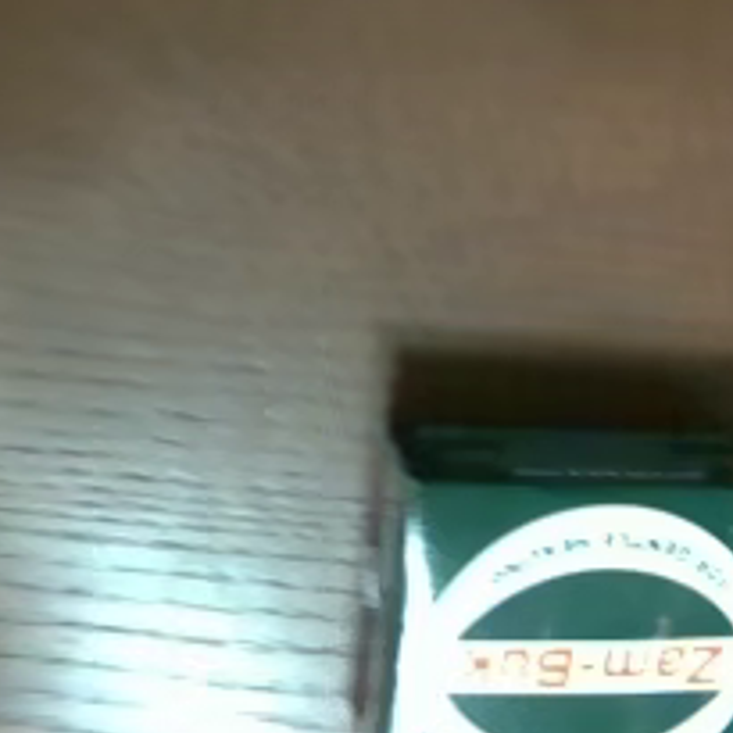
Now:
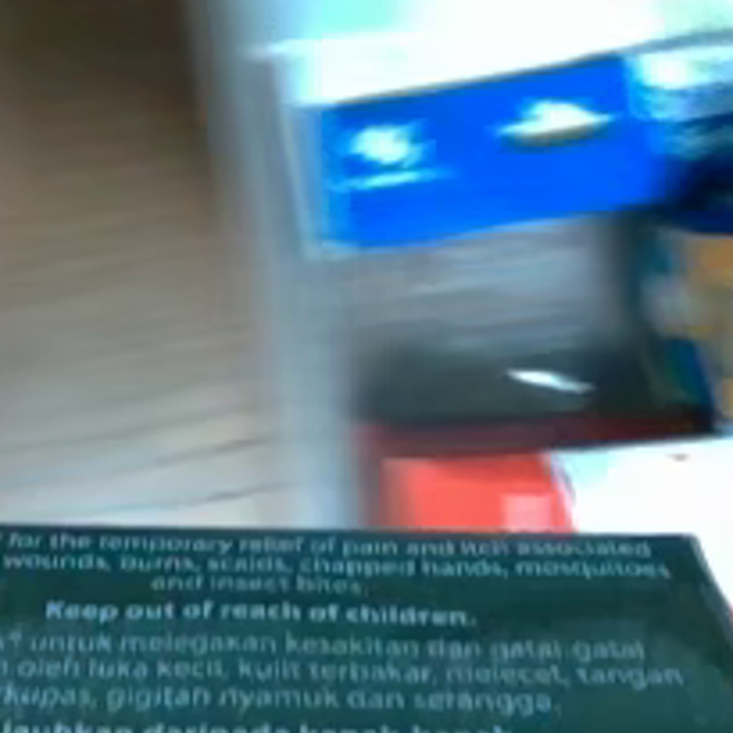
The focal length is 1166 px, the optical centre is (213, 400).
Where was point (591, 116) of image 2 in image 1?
out of view
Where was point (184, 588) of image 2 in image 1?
on the gripper
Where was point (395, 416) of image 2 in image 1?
out of view
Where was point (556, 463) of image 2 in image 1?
out of view
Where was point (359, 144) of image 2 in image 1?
out of view
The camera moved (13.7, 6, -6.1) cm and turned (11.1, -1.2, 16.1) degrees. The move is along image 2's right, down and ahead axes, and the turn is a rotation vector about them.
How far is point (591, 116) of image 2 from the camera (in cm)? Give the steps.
Same point in image 1: out of view, so can't triangulate
Depth by eye ≈ 23.6 cm
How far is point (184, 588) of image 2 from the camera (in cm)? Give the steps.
Same point in image 1: it moves with the camera, so can't triangulate
Depth by eye ≈ 7.6 cm
